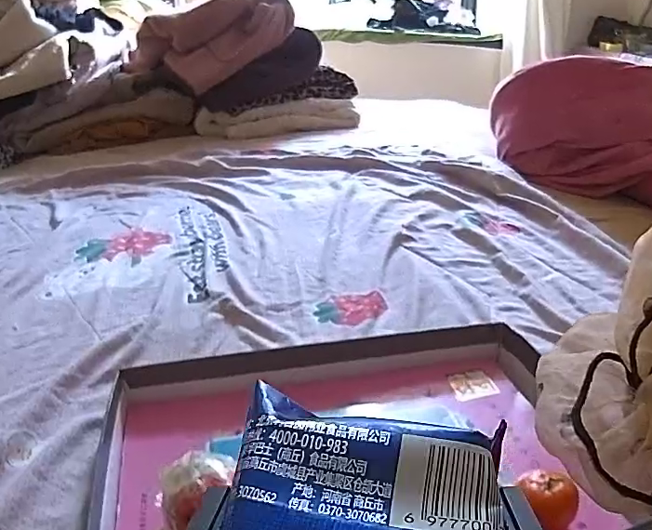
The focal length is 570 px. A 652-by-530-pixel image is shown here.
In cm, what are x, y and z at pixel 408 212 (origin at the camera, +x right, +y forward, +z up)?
(10.6, 73.6, 6.9)

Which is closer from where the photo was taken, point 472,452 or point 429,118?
point 472,452

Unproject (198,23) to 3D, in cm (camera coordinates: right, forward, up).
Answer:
(-29.1, 119.9, 55.1)

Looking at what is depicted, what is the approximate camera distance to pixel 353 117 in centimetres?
134.7

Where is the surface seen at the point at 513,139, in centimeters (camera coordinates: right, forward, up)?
(32.4, 95.9, 22.7)

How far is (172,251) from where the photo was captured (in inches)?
24.92

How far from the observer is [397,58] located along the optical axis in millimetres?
2884

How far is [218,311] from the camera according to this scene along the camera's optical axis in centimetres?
51.8

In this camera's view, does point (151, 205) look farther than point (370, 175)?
No

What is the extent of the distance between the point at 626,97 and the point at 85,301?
2.799ft

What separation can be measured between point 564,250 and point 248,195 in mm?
428

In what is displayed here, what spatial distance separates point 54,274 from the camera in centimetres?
58.3

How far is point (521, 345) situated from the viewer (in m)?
0.416

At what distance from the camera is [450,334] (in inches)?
17.21

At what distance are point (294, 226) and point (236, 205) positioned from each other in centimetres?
10.9

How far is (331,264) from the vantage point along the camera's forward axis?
605 millimetres

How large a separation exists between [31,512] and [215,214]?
50.0 cm

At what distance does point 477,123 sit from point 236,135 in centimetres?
61.3

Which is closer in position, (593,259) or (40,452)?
(40,452)

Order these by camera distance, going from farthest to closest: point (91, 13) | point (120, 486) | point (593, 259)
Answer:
point (91, 13) > point (593, 259) > point (120, 486)

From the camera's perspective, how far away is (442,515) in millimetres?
94

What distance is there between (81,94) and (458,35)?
89.61 inches

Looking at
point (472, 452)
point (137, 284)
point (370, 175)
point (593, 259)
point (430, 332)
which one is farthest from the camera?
point (370, 175)
